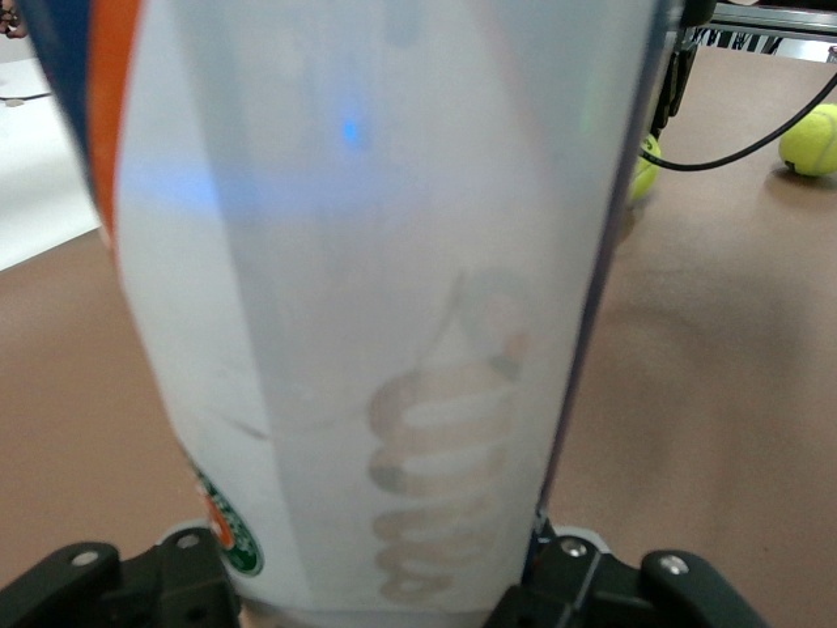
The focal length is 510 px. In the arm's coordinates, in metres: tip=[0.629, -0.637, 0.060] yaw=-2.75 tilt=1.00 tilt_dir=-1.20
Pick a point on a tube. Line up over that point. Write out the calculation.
Tube: pixel (378, 301)
Where the gripper would land: (395, 593)
Offset right in the picture ≈ 0.004 m
Offset up in the picture ≈ -0.044 m, after correcting for the viewing angle (in raw pixels, the point is above the landing spot)
Picture right, in the arm's axes = (cos(yaw), sin(yaw)) = (cos(-2.75), sin(-2.75)) = (-0.924, -0.382)
Picture up, in the arm's axes = (-sin(yaw), cos(yaw)) = (0.382, -0.924)
Move = offset right × picture right + offset up × picture up = 0.004 × (-0.924, -0.382) + (-0.044) × (0.382, -0.924) = (-0.021, 0.039) m
Target = tip + move = (0.629, -0.637) + (-0.021, 0.039) = (0.608, -0.598) m
Length of the move = √((-0.021)² + 0.039²) = 0.044 m
Lined up before the move (within 0.02 m)? 0.044 ≥ 0.02, so no
